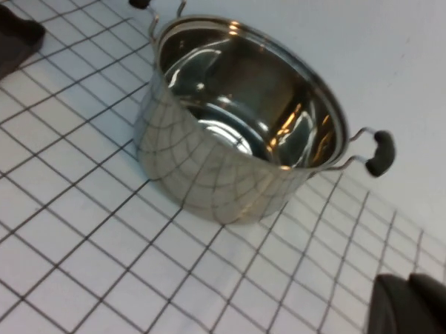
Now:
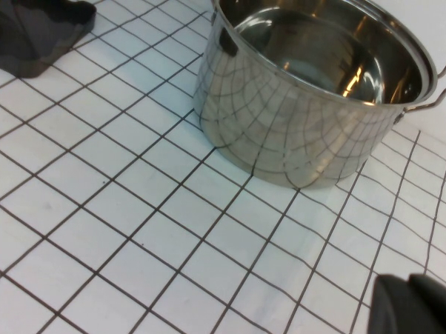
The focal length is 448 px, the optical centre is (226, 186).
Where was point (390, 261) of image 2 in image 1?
[298, 295]
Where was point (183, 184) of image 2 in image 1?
[114, 214]
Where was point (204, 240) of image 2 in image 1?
[129, 270]
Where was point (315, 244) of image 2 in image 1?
[233, 278]
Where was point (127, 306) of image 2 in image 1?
[50, 332]
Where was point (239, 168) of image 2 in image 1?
[170, 201]
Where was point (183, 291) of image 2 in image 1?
[104, 319]
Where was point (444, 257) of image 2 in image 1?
[347, 294]
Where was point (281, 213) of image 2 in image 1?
[205, 247]
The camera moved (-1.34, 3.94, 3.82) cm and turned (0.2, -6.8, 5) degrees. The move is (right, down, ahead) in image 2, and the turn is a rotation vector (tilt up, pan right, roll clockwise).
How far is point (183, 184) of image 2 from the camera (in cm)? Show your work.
Match in image 1: (114, 214)
Lens distortion: small
With the camera's turn undone = (114, 214) rotated by (-0.2, 6.8, -5) degrees = (172, 222)
Parallax in y = 222 − 184 = 38 px
Pixels from centre = 222 − 186 = 36 px
Depth = (focal length × move down − pixels from centre × move ahead) ÷ parallax = (448 × 3.94 − 36 × 3.82) ÷ 38 = (1765.12 − 137.52) ÷ 38 = 1627.6 ÷ 38 = 42.8 cm
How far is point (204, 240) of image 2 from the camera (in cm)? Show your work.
Match in image 1: (129, 270)
Lens distortion: small
With the camera's turn undone = (129, 270) rotated by (-0.2, 6.8, -5) degrees = (191, 276)
Parallax in y = 276 − 240 = 36 px
Pixels from centre = 276 − 186 = 90 px
Depth = (focal length × move down − pixels from centre × move ahead) ÷ parallax = (448 × 3.94 − 90 × 3.82) ÷ 36 = (1765.12 − 343.8) ÷ 36 = 1421.32 ÷ 36 = 39.5 cm
